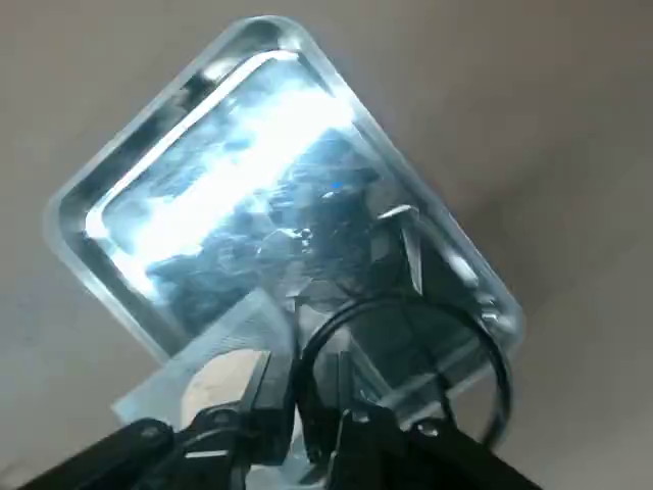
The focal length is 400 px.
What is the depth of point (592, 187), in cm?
25.6
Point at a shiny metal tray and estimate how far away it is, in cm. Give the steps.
Position in the image: (255, 179)
Endpoints: (157, 358), (404, 160)
Apparent size = √((404 - 157)² + (358 - 160)²) = 317 px
Physical size ≈ 21.7 cm
Depth = focal length · physical size / apparent size = 400 · 21.7 / 317 = 27.4 cm
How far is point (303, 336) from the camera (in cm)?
27.9
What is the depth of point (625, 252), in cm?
26.3
